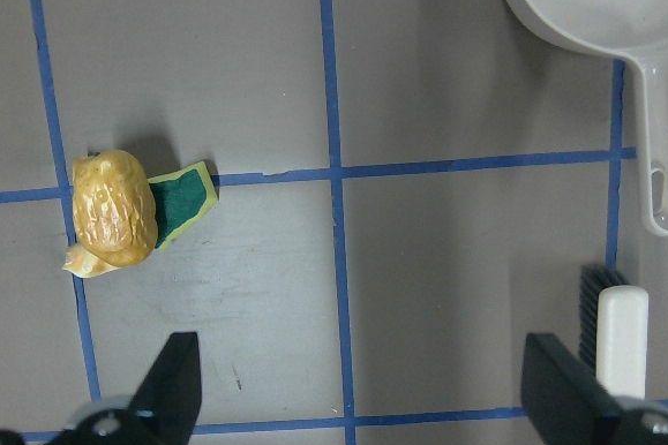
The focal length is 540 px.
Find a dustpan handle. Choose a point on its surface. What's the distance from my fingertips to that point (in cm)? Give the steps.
Where the fingertips would meet: pixel (360, 346), depth ≈ 15.9 cm
Dustpan handle: pixel (657, 76), depth ≈ 38.0 cm
Forward = object depth - fingertip depth = 38.0 - 15.9 = 22.1 cm
Right of the fingertips ≈ 22.5 cm
Down from the fingertips ≈ -13.7 cm
Distance = √(forward² + right² + down²) = √(22.1² + 22.5² + (-13.7)²) = 34.4 cm
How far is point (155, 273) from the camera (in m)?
0.487
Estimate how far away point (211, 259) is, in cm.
48.4
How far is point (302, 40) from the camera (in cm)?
44.7
